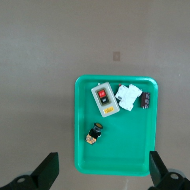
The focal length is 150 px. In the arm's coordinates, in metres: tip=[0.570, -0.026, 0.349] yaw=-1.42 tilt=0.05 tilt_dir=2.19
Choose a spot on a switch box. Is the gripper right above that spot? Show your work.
Switch box: at (105, 99)
Where the gripper would land: (115, 106)
Gap right in the image ≈ -0.030 m
Gap up in the image ≈ 0.020 m
Image right, in the arm's axes = (cos(yaw), sin(yaw)) = (cos(-1.42), sin(-1.42)) = (0.150, -0.989)
Image up, in the arm's axes = (-sin(yaw), cos(yaw)) = (0.989, 0.150)
Move = gap right * image right + gap up * image up = -0.030 * (0.150, -0.989) + 0.020 * (0.989, 0.150) = (0.015, 0.033) m
Target = tip + move = (0.570, -0.026) + (0.015, 0.033) = (0.585, 0.007) m
Length of the move = sqrt(0.015^2 + 0.033^2) = 0.036 m
Lined up (within 0.02 m)? 0.036 >= 0.02, so no
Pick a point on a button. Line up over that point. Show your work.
Button: at (94, 133)
Where the gripper would land: (115, 106)
Gap right in the image ≈ -0.073 m
Gap up in the image ≈ -0.095 m
Image right, in the arm's axes = (cos(yaw), sin(yaw)) = (cos(-1.42), sin(-1.42)) = (0.150, -0.989)
Image up, in the arm's axes = (-sin(yaw), cos(yaw)) = (0.989, 0.150)
Move = gap right * image right + gap up * image up = -0.073 * (0.150, -0.989) + (-0.095) * (0.989, 0.150) = (-0.105, 0.058) m
Target = tip + move = (0.570, -0.026) + (-0.105, 0.058) = (0.465, 0.032) m
Length of the move = sqrt((-0.105)^2 + 0.058^2) = 0.120 m
Lined up before moving (within 0.02 m)? 0.120 >= 0.02, so no
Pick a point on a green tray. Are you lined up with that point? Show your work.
Green tray: at (117, 158)
Where the gripper would land: (115, 106)
Gap right in the image ≈ 0.001 m
Gap up in the image ≈ -0.193 m
Image right, in the arm's axes = (cos(yaw), sin(yaw)) = (cos(-1.42), sin(-1.42)) = (0.150, -0.989)
Image up, in the arm's axes = (-sin(yaw), cos(yaw)) = (0.989, 0.150)
Move = gap right * image right + gap up * image up = 0.001 * (0.150, -0.989) + (-0.193) * (0.989, 0.150) = (-0.191, -0.030) m
Target = tip + move = (0.570, -0.026) + (-0.191, -0.030) = (0.379, -0.056) m
Length of the move = sqrt((-0.191)^2 + (-0.030)^2) = 0.193 m
Lined up (within 0.02 m)? 0.193 >= 0.02, so no
